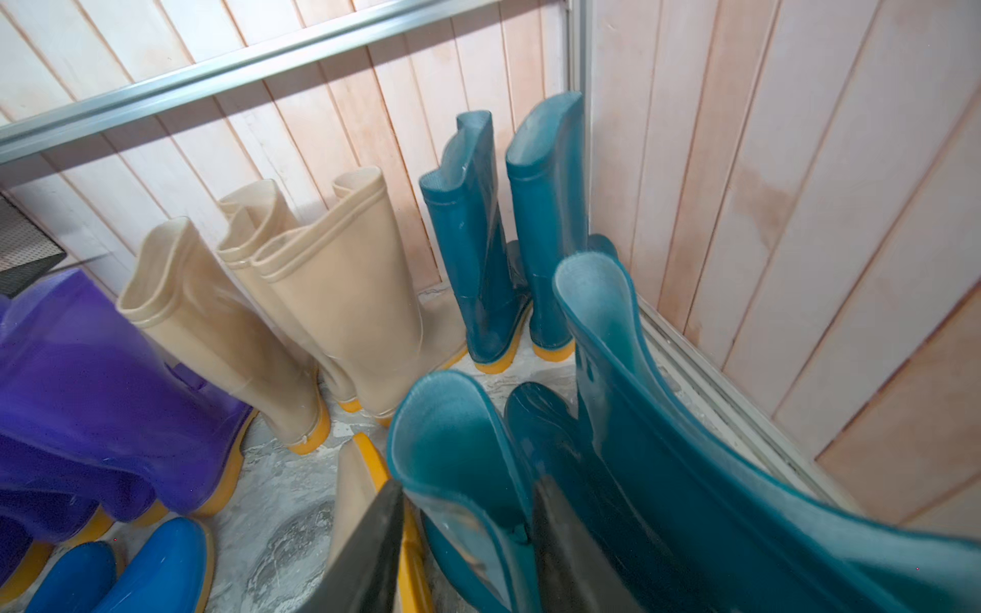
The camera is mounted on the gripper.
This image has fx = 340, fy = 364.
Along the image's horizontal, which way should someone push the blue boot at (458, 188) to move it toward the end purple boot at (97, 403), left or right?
left
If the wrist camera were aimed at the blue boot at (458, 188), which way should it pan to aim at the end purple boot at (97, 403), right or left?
left
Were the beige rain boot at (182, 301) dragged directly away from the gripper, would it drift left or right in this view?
left
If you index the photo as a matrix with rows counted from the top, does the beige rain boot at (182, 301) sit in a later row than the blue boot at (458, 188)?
yes
